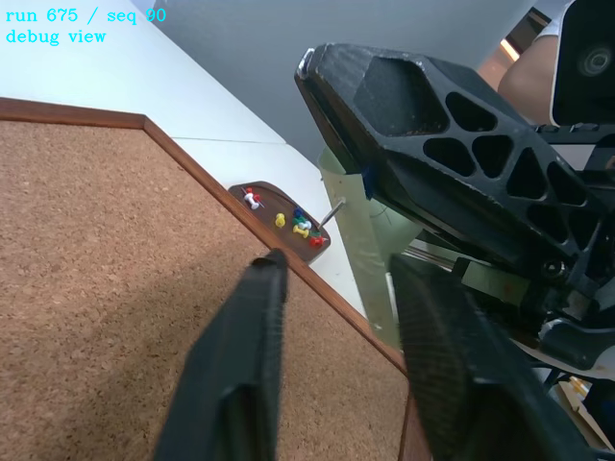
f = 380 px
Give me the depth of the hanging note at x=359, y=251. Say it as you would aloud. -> Four inches
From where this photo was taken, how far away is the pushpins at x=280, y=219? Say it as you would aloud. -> Twelve inches
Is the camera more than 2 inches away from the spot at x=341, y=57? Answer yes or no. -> Yes
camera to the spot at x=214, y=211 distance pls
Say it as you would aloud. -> Ten inches
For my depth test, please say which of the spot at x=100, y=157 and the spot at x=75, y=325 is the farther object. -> The spot at x=100, y=157
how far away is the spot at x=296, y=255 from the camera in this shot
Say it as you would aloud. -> Eleven inches
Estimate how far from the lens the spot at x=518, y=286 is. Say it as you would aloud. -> Four inches
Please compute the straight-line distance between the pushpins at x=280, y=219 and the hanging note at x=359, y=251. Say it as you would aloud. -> Nine inches
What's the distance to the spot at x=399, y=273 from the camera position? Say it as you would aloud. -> Four inches
